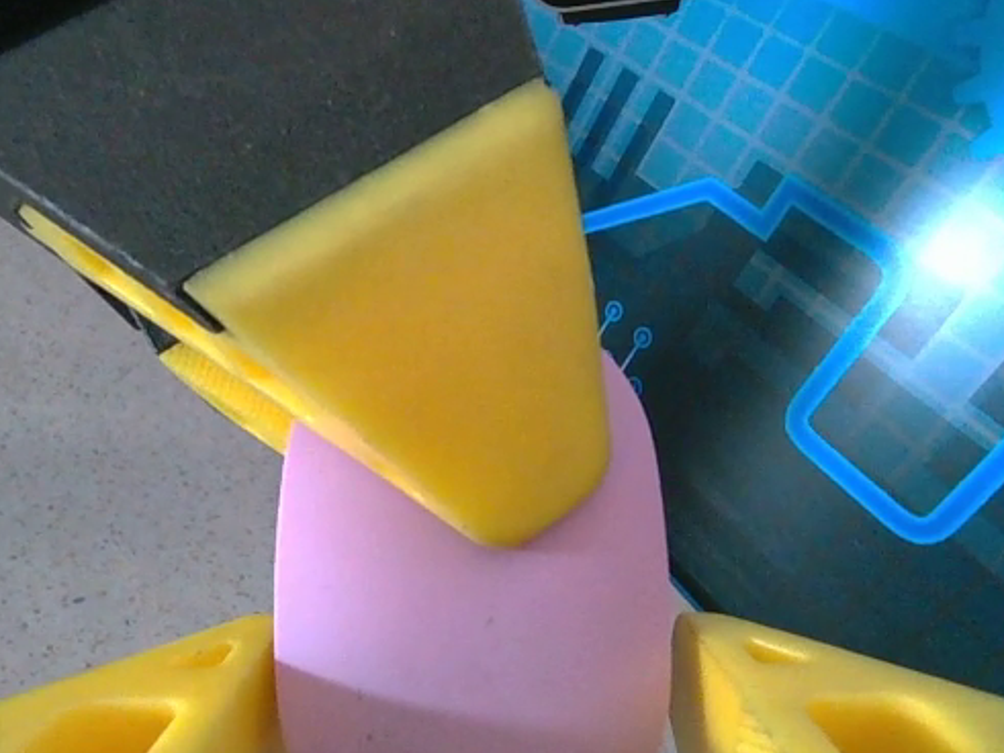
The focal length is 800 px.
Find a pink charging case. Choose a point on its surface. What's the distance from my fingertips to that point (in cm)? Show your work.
Where the fingertips would meet: at (485, 655), depth ≈ 9.3 cm
Pink charging case: at (471, 616), depth ≈ 8.1 cm
Forward = object depth - fingertip depth = 8.1 - 9.3 = -1.2 cm
Right of the fingertips ≈ -0.2 cm
Down from the fingertips ≈ -0.8 cm
Distance = √(forward² + right² + down²) = √((-1.2)² + (-0.2)² + (-0.8)²) = 1.5 cm
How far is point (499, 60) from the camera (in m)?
0.064
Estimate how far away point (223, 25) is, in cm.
6.4
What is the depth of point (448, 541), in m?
0.082
